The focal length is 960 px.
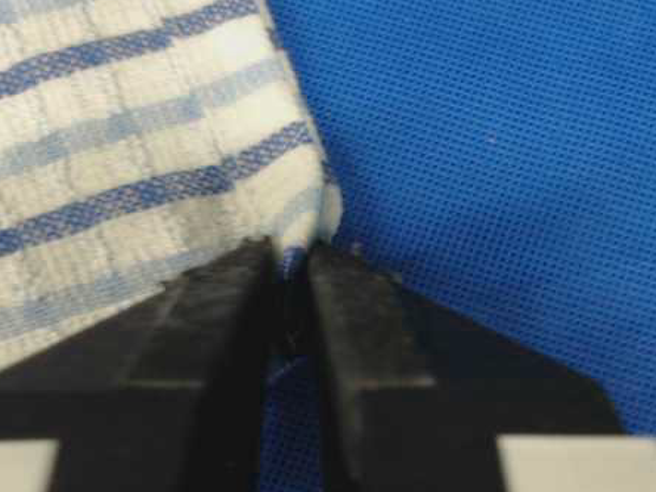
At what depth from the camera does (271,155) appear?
17.0 cm

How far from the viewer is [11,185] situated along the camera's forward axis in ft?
0.55

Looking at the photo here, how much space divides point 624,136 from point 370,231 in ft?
0.16

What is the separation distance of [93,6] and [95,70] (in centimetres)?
1.2

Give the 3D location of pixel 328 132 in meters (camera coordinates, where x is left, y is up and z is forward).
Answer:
(0.000, 0.020, 0.171)

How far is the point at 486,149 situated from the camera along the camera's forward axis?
172 mm

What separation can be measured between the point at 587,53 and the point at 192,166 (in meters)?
0.07

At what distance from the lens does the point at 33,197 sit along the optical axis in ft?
0.55

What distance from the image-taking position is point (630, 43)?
0.586 ft

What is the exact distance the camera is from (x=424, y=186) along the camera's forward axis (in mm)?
170

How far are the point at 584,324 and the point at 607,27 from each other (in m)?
0.06

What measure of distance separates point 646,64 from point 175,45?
0.09 metres

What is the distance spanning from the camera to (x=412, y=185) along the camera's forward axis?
170 mm

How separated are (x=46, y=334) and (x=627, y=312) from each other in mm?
100

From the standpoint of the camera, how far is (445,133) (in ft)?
0.56

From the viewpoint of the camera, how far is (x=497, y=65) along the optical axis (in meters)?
0.17

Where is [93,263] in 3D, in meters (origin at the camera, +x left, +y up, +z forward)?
(0.041, -0.003, 0.166)

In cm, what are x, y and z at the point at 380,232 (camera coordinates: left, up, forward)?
(-0.9, 0.2, 17.2)
